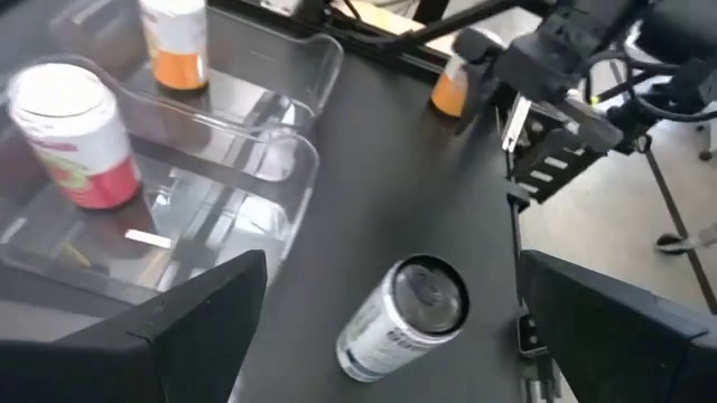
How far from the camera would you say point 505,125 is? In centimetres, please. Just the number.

65.4

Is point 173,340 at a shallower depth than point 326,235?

Yes

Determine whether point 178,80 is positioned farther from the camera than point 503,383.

Yes

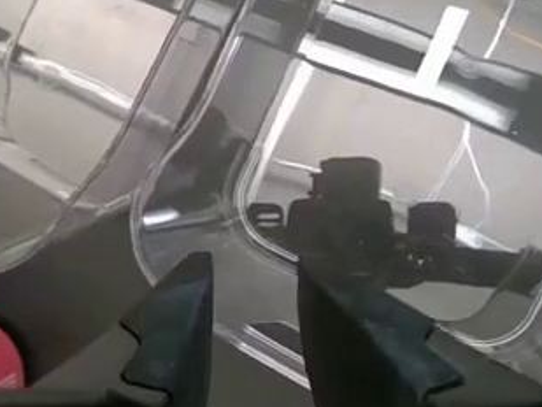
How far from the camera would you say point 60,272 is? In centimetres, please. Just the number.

28.7

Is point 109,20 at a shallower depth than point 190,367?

No

